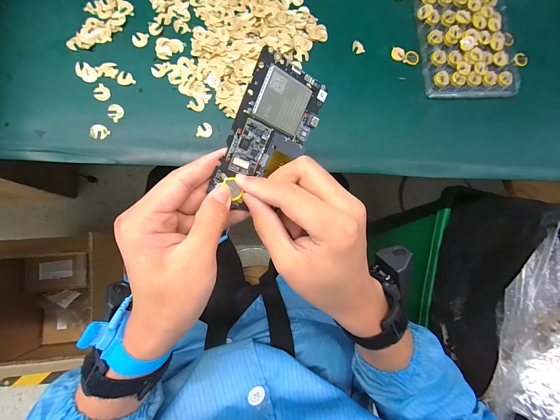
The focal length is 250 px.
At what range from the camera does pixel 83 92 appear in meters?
0.301

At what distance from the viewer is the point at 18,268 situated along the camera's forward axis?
755 mm

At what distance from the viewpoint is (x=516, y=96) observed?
373mm

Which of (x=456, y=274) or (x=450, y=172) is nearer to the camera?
(x=450, y=172)

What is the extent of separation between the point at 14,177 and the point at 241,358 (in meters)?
0.921

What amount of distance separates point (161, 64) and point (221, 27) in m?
0.090

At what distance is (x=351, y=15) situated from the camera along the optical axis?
1.171ft

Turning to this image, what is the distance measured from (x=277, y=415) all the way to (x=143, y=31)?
0.468 m

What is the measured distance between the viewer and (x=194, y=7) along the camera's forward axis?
329 millimetres

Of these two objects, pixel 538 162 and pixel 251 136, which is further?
pixel 538 162

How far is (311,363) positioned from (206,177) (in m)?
0.295

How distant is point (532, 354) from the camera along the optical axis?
0.505 meters

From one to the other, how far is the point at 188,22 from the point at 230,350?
1.399 ft

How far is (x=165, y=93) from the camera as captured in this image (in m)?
0.314

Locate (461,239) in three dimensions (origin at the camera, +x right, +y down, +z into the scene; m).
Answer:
(0.331, 0.053, 0.460)

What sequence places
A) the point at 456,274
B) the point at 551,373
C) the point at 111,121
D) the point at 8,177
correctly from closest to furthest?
1. the point at 111,121
2. the point at 456,274
3. the point at 551,373
4. the point at 8,177

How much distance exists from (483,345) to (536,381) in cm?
31.7

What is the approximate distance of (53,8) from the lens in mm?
309

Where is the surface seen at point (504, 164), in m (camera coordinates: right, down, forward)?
(0.329, -0.066, 0.369)

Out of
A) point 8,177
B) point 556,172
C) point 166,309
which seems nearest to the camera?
point 166,309

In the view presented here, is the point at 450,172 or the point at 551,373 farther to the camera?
the point at 551,373

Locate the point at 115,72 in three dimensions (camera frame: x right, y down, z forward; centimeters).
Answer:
(-20.2, -16.9, 30.9)

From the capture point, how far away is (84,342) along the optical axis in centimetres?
19.6
